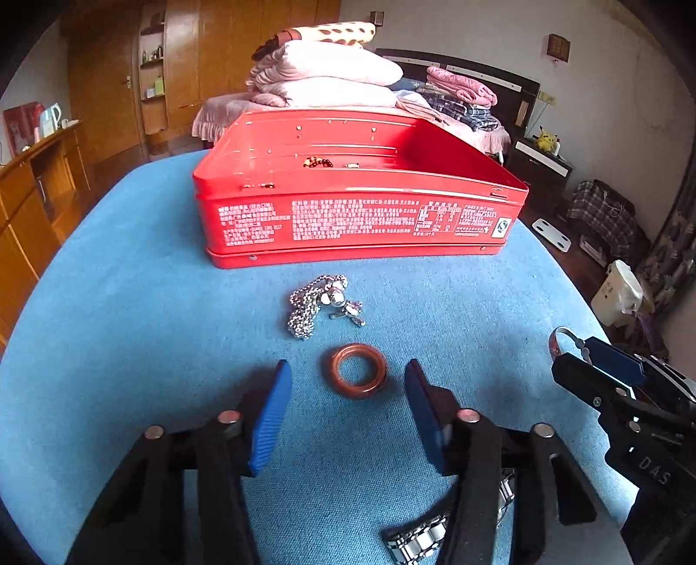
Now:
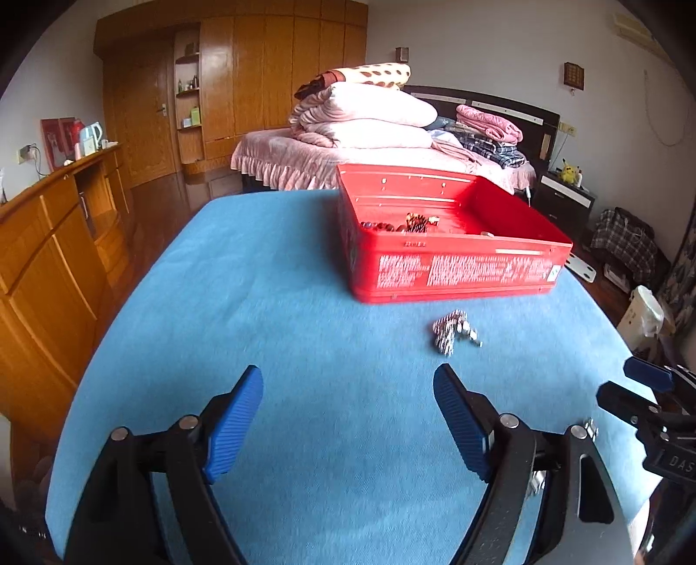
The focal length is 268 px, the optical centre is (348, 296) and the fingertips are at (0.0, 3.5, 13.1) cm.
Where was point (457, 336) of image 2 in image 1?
[327, 310]
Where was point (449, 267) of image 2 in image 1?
[321, 214]
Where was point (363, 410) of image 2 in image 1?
[178, 402]
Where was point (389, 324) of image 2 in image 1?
[241, 293]
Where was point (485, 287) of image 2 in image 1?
[389, 244]
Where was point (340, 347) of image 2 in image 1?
[177, 320]
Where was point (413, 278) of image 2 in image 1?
[270, 232]
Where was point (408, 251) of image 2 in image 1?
[253, 196]
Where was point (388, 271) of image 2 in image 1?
[233, 225]
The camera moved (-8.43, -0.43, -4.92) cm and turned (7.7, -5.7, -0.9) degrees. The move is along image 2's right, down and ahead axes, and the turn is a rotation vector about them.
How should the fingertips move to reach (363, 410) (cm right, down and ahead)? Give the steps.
In image 1: (178, 402)
Lens distortion: too large to triangulate
Depth ≈ 15.6 cm
Right of the camera ≈ 0.9 cm
Down from the camera ≈ 7.1 cm
From the fingertips = (right, down, depth) - fingertips = (0.9, 7.1, 15.6) - (0.0, 3.5, 13.1) = (0.9, 3.6, 2.5) cm
Between the fingers? no
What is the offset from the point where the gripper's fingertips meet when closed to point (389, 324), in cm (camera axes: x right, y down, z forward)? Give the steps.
In image 1: (241, 293)
Lens distortion: small
Corrected for the turn = (241, 293) rotated by (-7.7, 5.7, 0.9) degrees = (270, 327)
Shift in x = 270 - 389 = -119 px
Pixels from centre = 270 - 348 = -78 px
Depth = (focal length * move right - pixels from centre * move ahead) / shift = (268 * (-8.43) - (-78) * (-4.92)) / (-119) = (-2259.24 - 383.76) / (-119) = -2643 / (-119) = 22.2 cm
Right of the camera = (x - centre x) * depth / focal length = (389 - 348) * 22.2 / 268 = 3.4 cm
Down from the camera = (y - centre y) * depth / focal length = (324 - 296) * 22.2 / 268 = 2.3 cm
From the fingertips = (right, down, depth) - fingertips = (3.4, 2.3, 22.2) - (0.0, 3.5, 13.1) = (3.4, -1.2, 9.1) cm
Between the fingers? no
